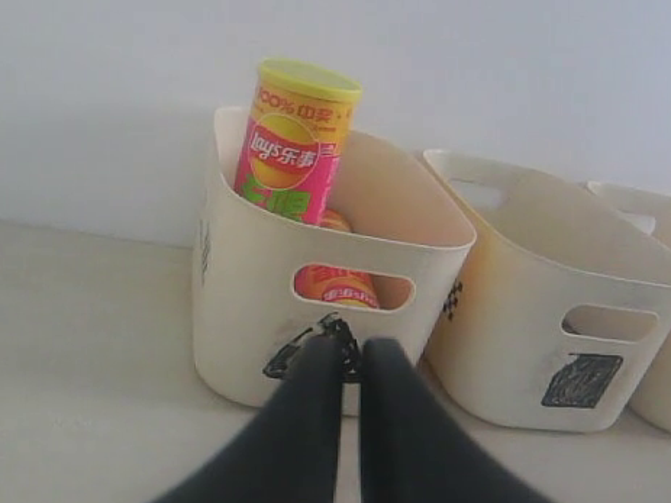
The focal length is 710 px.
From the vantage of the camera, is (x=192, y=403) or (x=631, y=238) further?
(x=631, y=238)

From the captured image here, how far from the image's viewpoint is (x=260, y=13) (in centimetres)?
55.0

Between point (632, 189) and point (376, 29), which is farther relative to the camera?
point (632, 189)

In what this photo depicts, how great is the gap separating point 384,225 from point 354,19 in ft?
0.555

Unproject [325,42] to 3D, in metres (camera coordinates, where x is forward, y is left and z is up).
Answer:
(0.573, 0.008, 0.169)

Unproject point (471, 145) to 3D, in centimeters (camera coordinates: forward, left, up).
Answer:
(65.6, -12.7, 9.9)

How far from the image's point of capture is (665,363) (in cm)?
56.6

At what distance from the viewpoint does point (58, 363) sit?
1.466 ft

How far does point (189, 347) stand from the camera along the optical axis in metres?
0.498

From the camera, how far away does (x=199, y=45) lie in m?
0.553

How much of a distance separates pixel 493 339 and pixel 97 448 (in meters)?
0.258

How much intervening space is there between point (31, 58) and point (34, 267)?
0.153 metres

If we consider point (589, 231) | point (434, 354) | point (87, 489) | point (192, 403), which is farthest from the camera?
point (589, 231)

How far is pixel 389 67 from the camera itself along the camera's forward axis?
1.956ft

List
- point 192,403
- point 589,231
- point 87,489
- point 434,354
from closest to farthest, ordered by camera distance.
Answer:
point 87,489 < point 192,403 < point 434,354 < point 589,231

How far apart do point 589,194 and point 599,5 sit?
0.581ft

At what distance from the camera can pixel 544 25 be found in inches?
23.85

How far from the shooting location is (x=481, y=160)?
668 millimetres

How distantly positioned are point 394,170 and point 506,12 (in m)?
0.164

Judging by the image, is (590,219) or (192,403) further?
(590,219)

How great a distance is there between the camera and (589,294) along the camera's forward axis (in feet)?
1.525

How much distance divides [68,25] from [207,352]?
26.6 cm

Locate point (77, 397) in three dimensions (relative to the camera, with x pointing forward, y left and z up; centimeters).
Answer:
(42.2, 14.8, -8.4)
